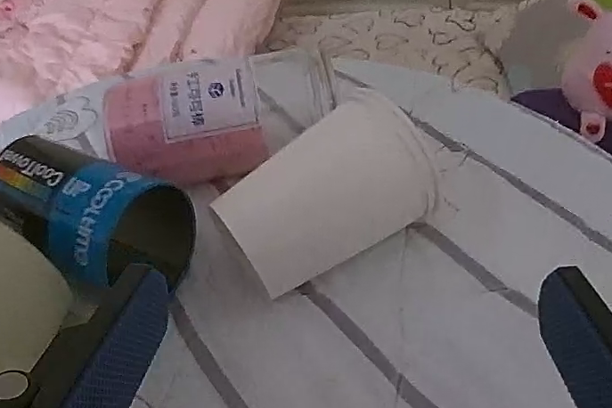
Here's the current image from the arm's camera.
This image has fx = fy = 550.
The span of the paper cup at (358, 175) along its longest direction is 93 mm.
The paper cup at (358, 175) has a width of 59 mm.
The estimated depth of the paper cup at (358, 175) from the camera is 240 mm.
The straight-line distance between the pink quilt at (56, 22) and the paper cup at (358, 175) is 1010 mm.
